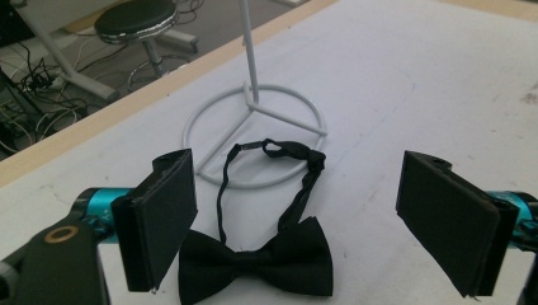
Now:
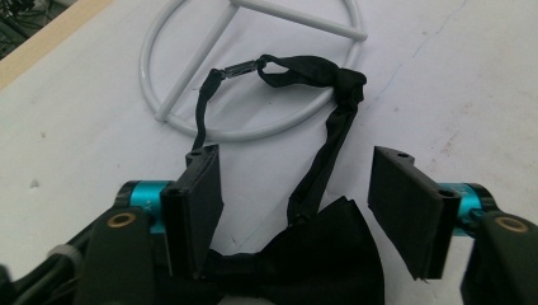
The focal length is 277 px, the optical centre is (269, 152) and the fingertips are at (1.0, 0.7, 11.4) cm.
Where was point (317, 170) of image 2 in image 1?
[296, 204]
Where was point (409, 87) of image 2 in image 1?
[351, 163]
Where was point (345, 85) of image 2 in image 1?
[314, 159]
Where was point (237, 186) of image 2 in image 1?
[246, 216]
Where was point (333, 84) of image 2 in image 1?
[306, 158]
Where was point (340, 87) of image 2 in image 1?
[311, 160]
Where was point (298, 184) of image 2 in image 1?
[284, 212]
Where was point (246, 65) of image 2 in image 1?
[256, 143]
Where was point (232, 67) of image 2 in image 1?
[247, 144]
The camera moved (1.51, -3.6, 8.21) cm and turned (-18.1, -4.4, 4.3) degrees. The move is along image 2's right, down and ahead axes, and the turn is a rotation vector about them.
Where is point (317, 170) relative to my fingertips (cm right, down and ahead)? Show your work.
Same point in image 1: (296, 204)
Lens distortion: small
Without the rotation = (296, 204) rotated by (18.1, 4.4, -4.3) degrees = (318, 113)
Disparity in y = 113 - 170 = -57 px
Pixels from centre = 113 - 152 = -39 px
Depth = (focal length * move down - pixels from centre * move ahead) / disparity = (277 * (-3.6) - (-39) * 8.21) / (-57) = (-997.2 - (-320.19)) / (-57) = -677.01 / (-57) = 11.9 cm
Right of the camera = (x - centre x) * depth / focal length = (317 - 269) * 11.9 / 277 = 2.1 cm
Down from the camera = (y - centre y) * depth / focal length = (170 - 152) * 11.9 / 277 = 0.8 cm
Offset = (right, down, depth) - fingertips = (2.1, 0.8, 11.9) - (1.0, 0.7, 11.4) = (1.1, 0.1, 0.5) cm
Between the fingers? maybe
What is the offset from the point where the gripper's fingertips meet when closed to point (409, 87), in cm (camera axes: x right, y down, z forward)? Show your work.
Same point in image 1: (351, 163)
Lens distortion: small
Without the rotation = (351, 163) rotated by (18.1, 4.4, -4.3) degrees = (376, 65)
Disparity in x = 376 - 409 = -33 px
Pixels from centre = 376 - 269 = 107 px
Depth = (focal length * move right - pixels from centre * move ahead) / disparity = (277 * 1.51 - 107 * 8.21) / (-33) = (418.27 - 878.47) / (-33) = -460.2 / (-33) = 13.9 cm
Right of the camera = (x - centre x) * depth / focal length = (409 - 269) * 13.9 / 277 = 7.0 cm
Down from the camera = (y - centre y) * depth / focal length = (87 - 152) * 13.9 / 277 = -3.3 cm
Offset = (right, down, depth) - fingertips = (7.0, -3.3, 13.9) - (1.0, 0.7, 11.4) = (6.0, -4.0, 2.5) cm
Between the fingers? no
